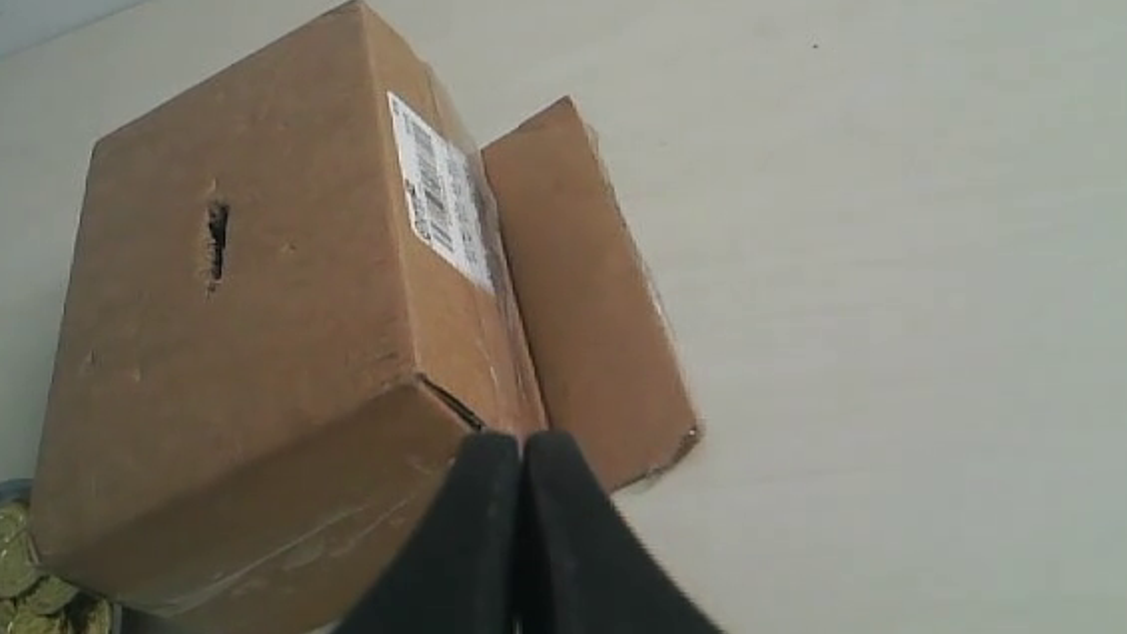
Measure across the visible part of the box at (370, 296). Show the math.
Physical size ~ 22.6 cm
Endpoints: (40, 452), (609, 185)
Size in the image = sqrt((609 - 40)**2 + (452 - 185)**2) = 629 px
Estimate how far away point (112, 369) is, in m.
0.318
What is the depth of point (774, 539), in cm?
29.6
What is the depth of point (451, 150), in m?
0.377
